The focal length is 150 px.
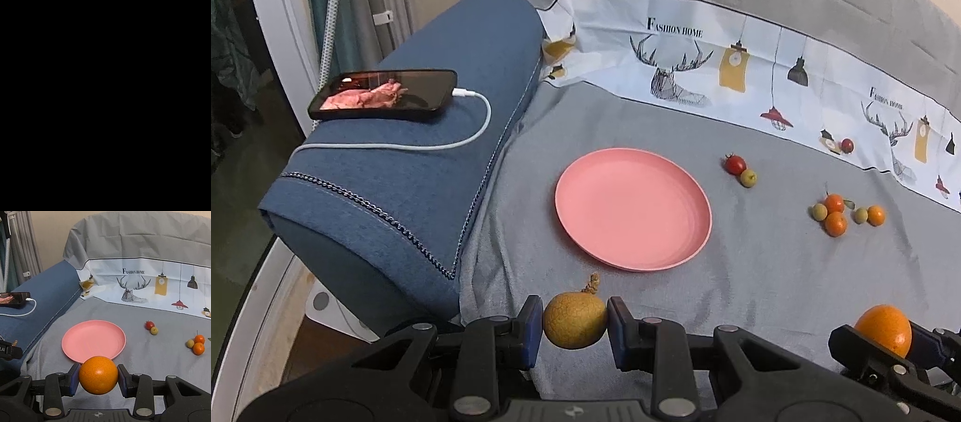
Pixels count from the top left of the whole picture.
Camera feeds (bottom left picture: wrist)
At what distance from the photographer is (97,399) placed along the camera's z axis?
32.6 centimetres

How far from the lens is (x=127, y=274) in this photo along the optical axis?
0.784m

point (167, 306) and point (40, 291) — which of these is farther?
point (167, 306)

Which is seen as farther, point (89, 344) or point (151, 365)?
point (89, 344)

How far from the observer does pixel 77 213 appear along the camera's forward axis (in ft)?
2.783

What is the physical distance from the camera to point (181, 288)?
2.320ft

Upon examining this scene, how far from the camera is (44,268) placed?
1169 millimetres

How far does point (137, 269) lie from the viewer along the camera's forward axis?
750 mm

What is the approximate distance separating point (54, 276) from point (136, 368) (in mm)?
510

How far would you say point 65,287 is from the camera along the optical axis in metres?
0.652

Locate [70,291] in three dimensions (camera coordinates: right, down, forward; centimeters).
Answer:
(-16.0, -11.8, 68.9)

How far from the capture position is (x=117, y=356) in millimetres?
435

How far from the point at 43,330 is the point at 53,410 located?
49.5 cm

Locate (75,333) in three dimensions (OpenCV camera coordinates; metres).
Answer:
(-0.104, 0.057, 0.518)

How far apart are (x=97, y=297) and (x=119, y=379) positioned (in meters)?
0.641

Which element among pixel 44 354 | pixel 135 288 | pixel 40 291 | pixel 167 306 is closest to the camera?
pixel 44 354

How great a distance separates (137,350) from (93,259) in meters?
0.543
